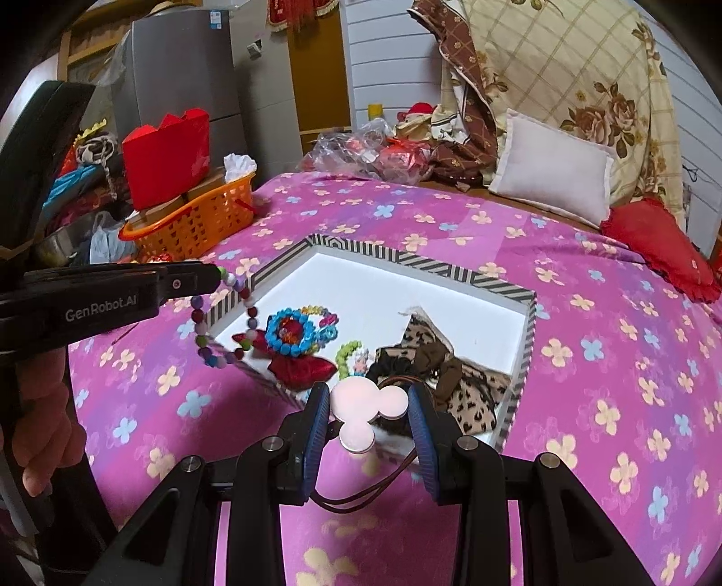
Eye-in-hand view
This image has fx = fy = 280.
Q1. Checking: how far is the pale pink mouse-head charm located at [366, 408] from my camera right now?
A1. 4.8 in

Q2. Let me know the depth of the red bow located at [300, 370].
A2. 9.8 in

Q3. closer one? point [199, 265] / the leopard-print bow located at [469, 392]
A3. point [199, 265]

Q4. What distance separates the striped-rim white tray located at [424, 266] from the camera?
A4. 13.4 in

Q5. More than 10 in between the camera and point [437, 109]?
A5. yep

